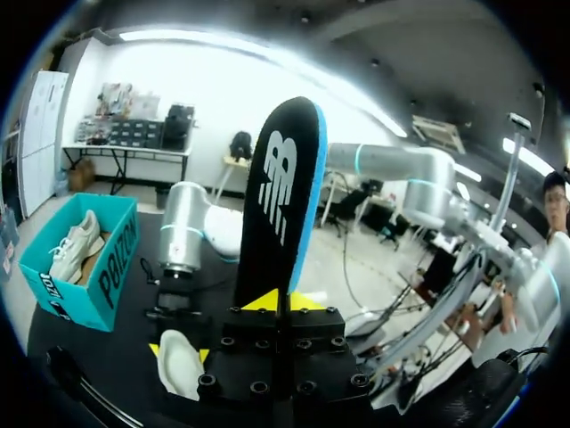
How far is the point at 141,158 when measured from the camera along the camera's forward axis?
7.149 ft

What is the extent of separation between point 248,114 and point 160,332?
298.0 centimetres

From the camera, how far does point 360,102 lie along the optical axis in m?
2.865

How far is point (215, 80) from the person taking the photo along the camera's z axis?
209.3cm

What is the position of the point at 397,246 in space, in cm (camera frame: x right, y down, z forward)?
(244.7, 59.6, 359.7)

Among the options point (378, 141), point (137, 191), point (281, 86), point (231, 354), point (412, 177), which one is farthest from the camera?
point (378, 141)

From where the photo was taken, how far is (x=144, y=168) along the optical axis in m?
2.281

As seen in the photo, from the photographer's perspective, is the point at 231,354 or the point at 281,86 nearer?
the point at 231,354

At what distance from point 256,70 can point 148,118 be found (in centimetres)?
176.8

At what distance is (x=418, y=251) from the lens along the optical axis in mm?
3943

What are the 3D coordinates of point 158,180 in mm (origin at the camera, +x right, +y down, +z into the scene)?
(-2057, -628, 2491)

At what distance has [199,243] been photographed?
1.189 ft

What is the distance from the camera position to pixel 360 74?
2.432 m

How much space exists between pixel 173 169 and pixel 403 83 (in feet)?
14.484

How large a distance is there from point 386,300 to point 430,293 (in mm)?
1209

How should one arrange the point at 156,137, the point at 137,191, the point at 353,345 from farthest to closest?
the point at 137,191 > the point at 156,137 > the point at 353,345

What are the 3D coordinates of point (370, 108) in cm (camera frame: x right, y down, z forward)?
(164.6, -216.3, 293.4)

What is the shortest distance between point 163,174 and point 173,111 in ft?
3.529

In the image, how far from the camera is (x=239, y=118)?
100.49 inches

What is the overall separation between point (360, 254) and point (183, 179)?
3.031m

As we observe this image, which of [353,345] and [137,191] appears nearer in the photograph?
[353,345]

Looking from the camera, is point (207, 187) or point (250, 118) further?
point (207, 187)

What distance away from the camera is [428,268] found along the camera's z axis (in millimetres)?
874
